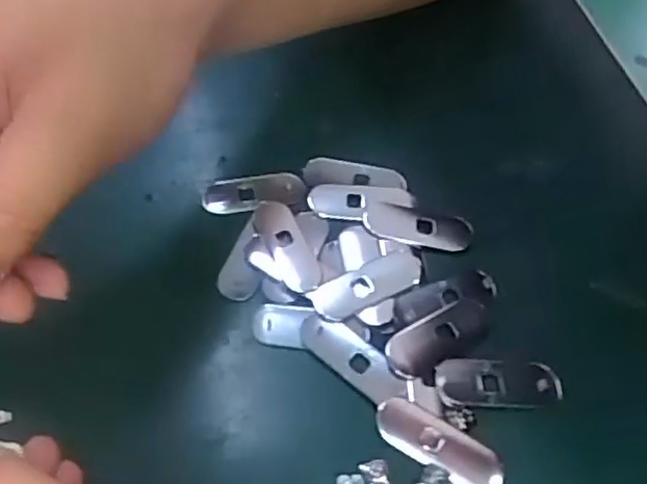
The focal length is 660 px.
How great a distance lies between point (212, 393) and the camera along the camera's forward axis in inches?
11.38

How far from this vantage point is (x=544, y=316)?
0.307 meters

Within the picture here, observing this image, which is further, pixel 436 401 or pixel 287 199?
pixel 287 199

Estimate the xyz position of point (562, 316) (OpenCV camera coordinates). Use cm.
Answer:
(10.5, 3.2, 30.8)

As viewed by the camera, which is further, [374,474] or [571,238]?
[571,238]

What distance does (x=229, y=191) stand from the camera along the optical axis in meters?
0.322

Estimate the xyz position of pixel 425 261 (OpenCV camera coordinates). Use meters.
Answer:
(0.047, 0.009, 0.311)

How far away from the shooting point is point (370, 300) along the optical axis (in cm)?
29.7

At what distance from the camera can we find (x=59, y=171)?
0.590ft

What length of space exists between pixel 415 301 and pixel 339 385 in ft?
0.167

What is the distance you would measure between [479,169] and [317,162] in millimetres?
83

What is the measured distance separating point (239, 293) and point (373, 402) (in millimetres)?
74

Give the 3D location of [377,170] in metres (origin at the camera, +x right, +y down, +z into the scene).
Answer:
(0.027, -0.036, 0.333)

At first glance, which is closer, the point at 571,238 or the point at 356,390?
the point at 356,390

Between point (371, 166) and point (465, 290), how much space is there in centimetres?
7.7

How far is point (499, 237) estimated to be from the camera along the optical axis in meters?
0.324

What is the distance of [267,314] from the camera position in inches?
11.50

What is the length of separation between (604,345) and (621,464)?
49mm

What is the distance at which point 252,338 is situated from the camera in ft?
0.945

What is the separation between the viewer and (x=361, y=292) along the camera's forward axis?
30.0 centimetres

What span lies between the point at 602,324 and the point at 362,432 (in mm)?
120

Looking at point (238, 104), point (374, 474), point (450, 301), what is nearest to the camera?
point (374, 474)

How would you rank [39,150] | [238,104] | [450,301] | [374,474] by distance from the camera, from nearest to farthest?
[39,150] < [374,474] < [450,301] < [238,104]
